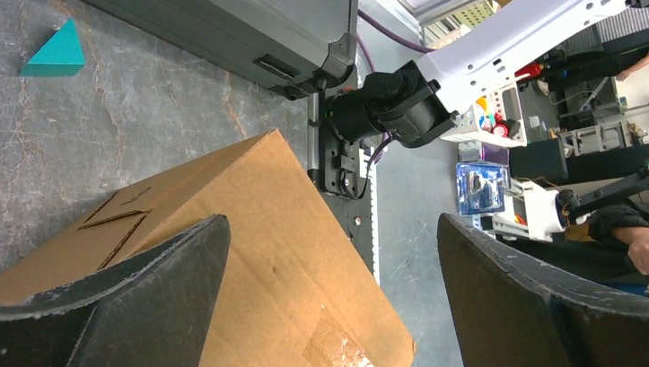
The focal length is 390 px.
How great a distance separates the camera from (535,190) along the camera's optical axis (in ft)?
3.270

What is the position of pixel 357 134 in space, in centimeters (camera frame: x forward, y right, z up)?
(48.5, 4.2, 6.2)

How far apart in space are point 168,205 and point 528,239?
1072mm

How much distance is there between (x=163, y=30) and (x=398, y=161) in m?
0.396

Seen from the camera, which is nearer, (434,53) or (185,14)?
(185,14)

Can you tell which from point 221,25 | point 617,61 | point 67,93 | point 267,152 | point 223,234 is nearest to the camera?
point 223,234

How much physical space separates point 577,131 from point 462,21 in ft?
16.165

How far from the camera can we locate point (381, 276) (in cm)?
53.8

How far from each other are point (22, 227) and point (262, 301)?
0.202 metres

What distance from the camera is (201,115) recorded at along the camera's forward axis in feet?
1.221

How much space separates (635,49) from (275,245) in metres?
4.459

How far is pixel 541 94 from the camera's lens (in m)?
4.559

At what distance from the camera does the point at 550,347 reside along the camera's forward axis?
7.1 centimetres

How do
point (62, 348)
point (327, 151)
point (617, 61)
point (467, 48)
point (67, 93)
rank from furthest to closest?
point (617, 61), point (327, 151), point (467, 48), point (67, 93), point (62, 348)

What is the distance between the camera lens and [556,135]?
185.24 inches

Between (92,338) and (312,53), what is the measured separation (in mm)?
331

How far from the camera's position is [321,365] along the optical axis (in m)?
0.178

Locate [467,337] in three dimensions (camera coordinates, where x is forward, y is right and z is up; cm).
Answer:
(11.6, 4.3, -4.6)

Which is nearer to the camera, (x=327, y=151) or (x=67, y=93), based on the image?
(x=67, y=93)

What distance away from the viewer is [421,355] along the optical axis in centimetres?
57.9

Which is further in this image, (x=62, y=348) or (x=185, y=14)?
(x=185, y=14)

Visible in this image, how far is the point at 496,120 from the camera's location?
0.869 metres

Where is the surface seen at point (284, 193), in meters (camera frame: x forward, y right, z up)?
(0.177, -0.018, -0.004)
